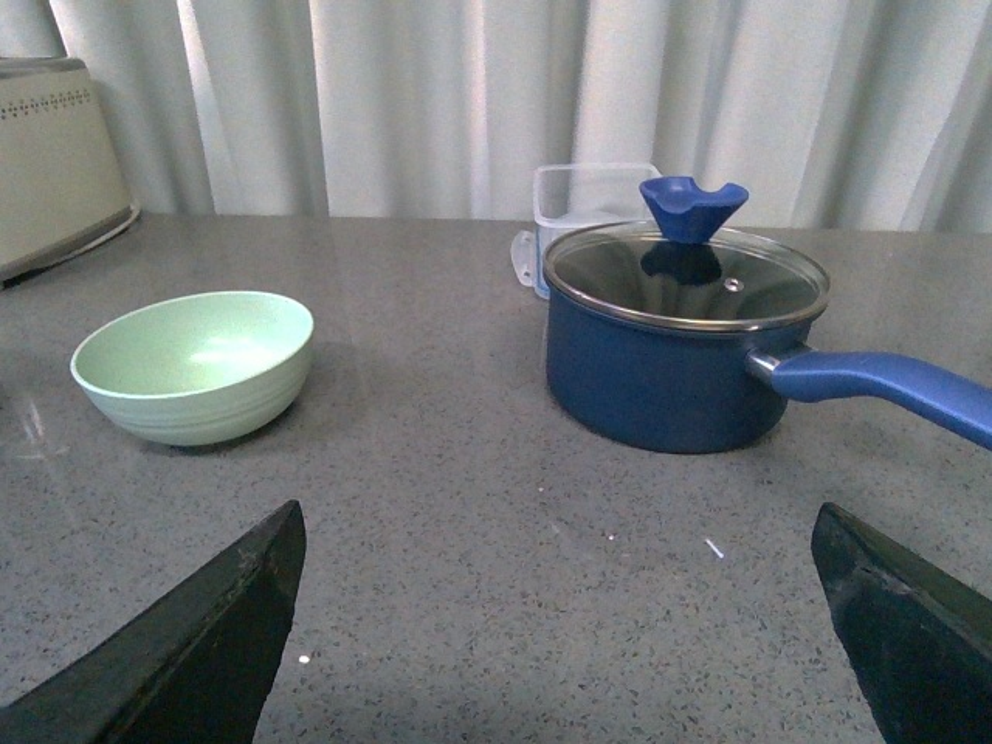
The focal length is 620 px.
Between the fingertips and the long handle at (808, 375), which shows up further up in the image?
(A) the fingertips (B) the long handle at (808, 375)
B
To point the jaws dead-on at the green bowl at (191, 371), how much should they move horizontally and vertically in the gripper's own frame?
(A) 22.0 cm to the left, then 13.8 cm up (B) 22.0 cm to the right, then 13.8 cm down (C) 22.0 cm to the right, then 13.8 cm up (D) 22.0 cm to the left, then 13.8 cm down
D
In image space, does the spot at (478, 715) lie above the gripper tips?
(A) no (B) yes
A
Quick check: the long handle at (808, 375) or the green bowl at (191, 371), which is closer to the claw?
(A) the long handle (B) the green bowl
A
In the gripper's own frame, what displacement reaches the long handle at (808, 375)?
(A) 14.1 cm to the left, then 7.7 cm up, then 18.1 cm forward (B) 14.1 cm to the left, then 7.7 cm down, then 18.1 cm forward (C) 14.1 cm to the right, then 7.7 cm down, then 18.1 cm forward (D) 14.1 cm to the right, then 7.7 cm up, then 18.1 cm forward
C
